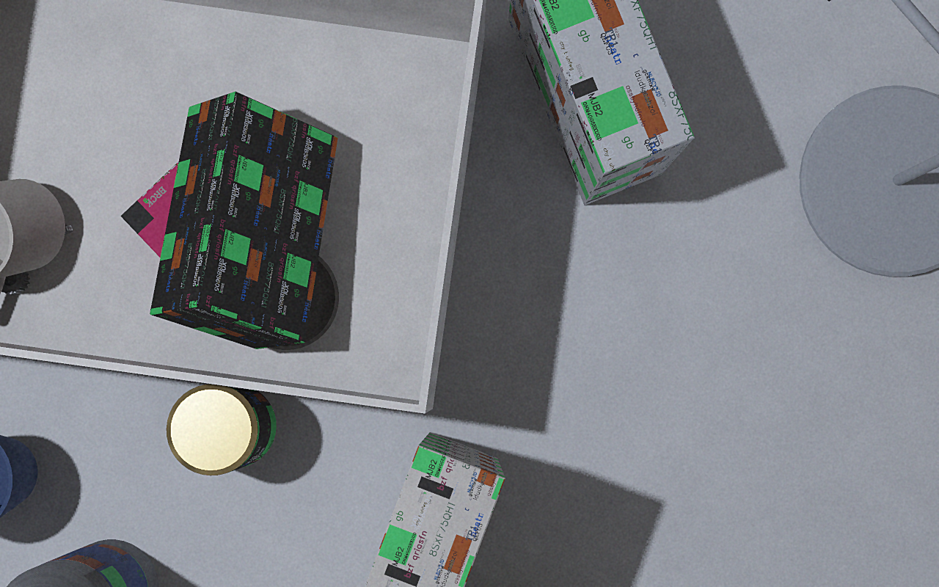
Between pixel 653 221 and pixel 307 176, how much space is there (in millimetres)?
281

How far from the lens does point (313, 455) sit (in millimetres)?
1285

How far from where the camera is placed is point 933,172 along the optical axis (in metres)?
1.284

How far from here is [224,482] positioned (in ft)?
4.212

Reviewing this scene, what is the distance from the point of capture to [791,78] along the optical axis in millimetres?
1302

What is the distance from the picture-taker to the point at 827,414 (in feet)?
4.222

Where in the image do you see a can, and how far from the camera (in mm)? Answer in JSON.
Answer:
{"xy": [220, 428], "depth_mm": 1165}

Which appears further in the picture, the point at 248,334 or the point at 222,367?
the point at 222,367

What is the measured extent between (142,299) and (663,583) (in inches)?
18.54

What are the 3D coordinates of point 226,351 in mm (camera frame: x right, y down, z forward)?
(-193, 46, 1287)

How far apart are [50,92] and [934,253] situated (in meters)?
0.716

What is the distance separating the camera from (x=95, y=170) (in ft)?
4.249

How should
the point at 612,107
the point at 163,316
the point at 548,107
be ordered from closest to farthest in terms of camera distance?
1. the point at 612,107
2. the point at 163,316
3. the point at 548,107

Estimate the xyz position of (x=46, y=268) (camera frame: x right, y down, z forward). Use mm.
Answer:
(-337, -20, 1291)

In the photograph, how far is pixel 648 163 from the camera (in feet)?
3.783

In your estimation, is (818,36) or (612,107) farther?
(818,36)

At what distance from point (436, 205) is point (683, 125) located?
26.1cm

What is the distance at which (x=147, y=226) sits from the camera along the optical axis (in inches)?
49.77
